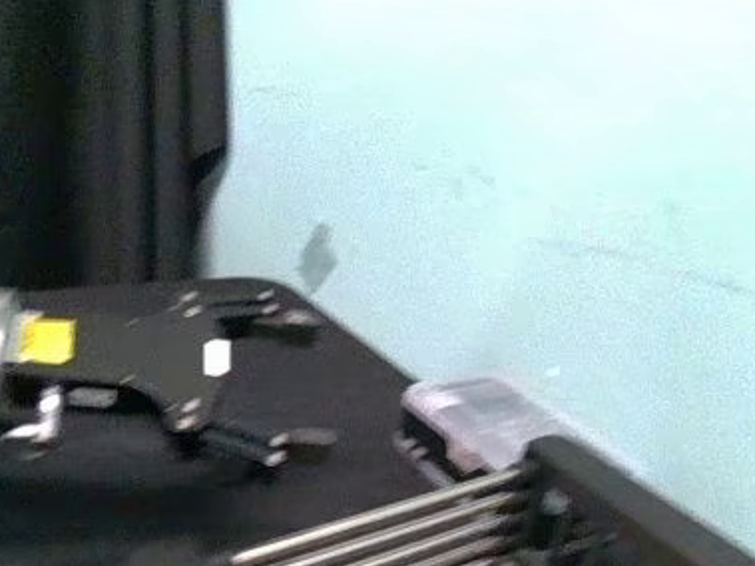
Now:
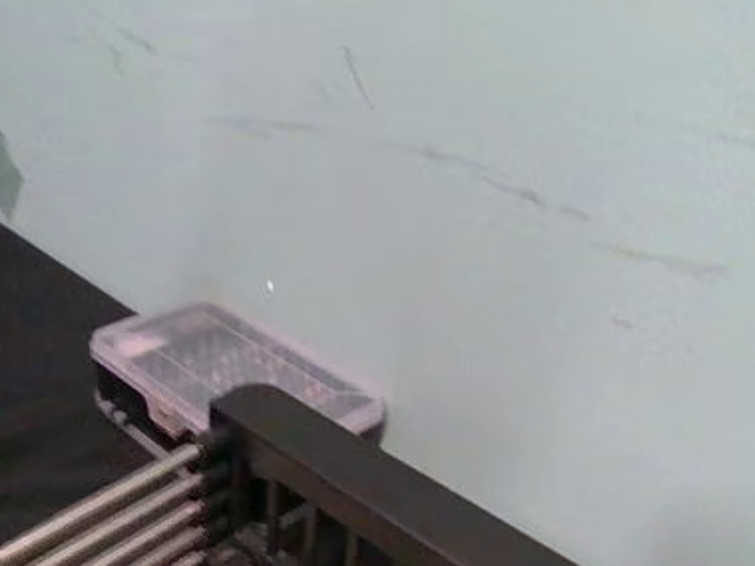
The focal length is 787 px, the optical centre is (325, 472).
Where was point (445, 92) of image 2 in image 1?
[752, 242]
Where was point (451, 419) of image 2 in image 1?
[704, 497]
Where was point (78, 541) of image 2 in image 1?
[422, 521]
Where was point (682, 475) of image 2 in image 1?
out of view
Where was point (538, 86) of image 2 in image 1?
out of view
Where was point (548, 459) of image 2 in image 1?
out of view
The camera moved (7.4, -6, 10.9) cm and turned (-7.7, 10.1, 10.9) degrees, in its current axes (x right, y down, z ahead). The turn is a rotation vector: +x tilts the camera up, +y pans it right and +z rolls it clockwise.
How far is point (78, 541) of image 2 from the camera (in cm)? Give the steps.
Same point in image 1: (422, 521)
Lens distortion: small
With the camera's turn undone = (422, 521) rotated by (7.7, -10.1, -10.9) degrees = (281, 409)
Parallax in x = 281 - 78 = 203 px
Pixels from centre = 281 - 325 = -44 px
Depth = (focal length * move right - pixels from centre * move ahead) / parallax = (787 * 7.4 - (-44) * 10.9) / 203 = (5823.8 - (-479.6)) / 203 = 6303.4 / 203 = 31.1 cm
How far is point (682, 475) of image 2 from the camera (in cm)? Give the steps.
Same point in image 1: out of view, so can't triangulate
Depth by eye: about 31.2 cm
